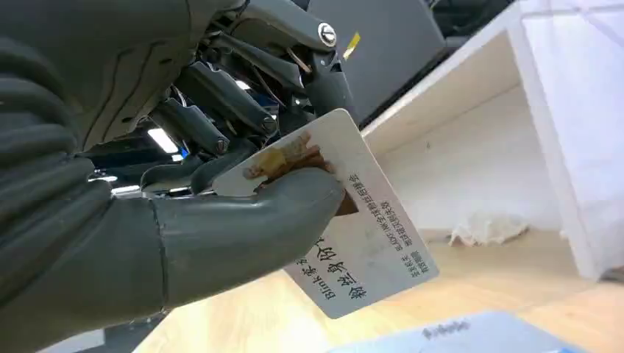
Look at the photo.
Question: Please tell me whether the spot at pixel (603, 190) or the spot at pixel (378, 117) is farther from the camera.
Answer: spot at pixel (378, 117)

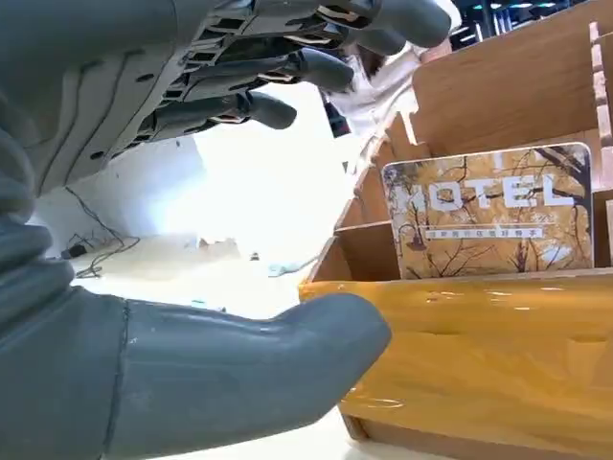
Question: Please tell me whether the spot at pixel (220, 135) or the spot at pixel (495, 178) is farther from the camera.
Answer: spot at pixel (220, 135)

